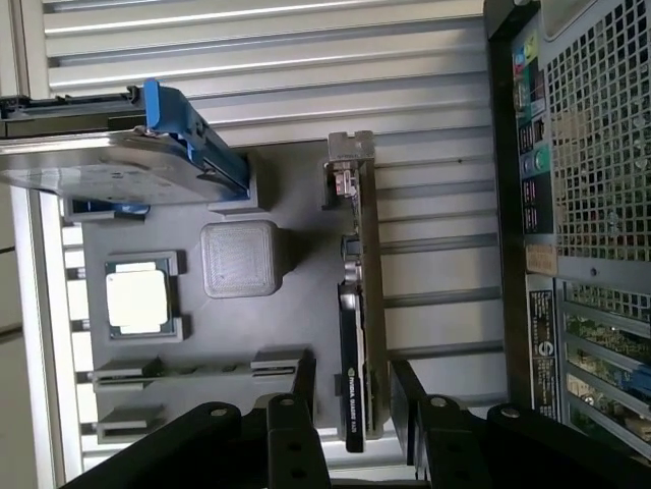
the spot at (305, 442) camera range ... 0.091 m
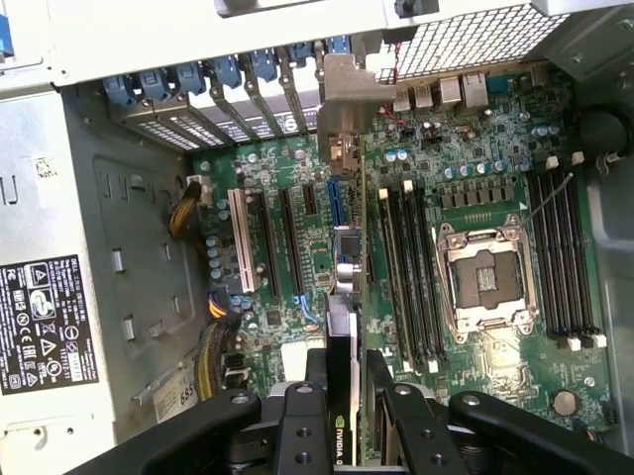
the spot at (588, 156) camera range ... 0.311 m
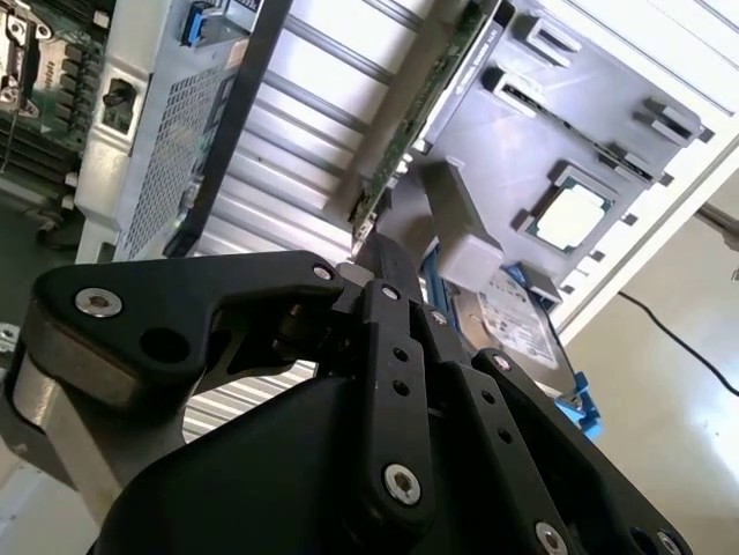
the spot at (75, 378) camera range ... 0.065 m
